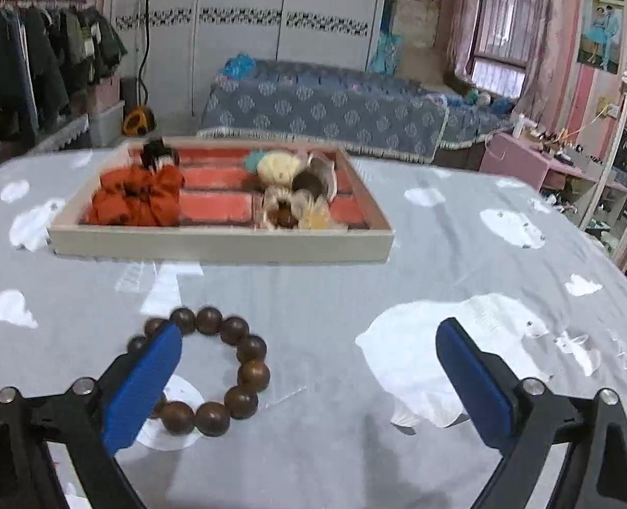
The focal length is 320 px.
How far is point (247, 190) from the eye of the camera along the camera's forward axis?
1.244 feet

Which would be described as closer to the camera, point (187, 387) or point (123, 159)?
point (187, 387)

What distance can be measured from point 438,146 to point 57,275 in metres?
1.873

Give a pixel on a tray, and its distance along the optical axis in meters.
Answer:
[219,246], 0.256 meters

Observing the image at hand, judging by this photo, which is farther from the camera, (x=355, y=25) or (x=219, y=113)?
(x=355, y=25)

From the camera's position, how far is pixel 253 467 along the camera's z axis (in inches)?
5.48

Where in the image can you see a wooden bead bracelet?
(209, 372)

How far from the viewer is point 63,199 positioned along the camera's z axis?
30.5cm

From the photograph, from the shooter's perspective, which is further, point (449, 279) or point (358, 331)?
point (449, 279)

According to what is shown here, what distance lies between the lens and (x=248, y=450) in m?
0.147

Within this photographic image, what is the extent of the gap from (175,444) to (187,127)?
129.46 inches

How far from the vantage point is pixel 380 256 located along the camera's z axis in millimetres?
291

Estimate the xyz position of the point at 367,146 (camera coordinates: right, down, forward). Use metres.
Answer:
(0.295, -0.575, 1.611)

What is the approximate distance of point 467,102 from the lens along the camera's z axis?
2.555 metres

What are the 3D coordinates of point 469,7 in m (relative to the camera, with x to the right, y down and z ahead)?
(1.708, -2.577, 2.282)

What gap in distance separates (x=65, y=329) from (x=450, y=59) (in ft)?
12.840

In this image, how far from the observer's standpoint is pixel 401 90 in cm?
287.0

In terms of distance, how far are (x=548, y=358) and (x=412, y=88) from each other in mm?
3430

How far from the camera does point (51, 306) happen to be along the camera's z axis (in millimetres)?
191

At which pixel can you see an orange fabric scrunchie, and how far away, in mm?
(137,200), 266 mm
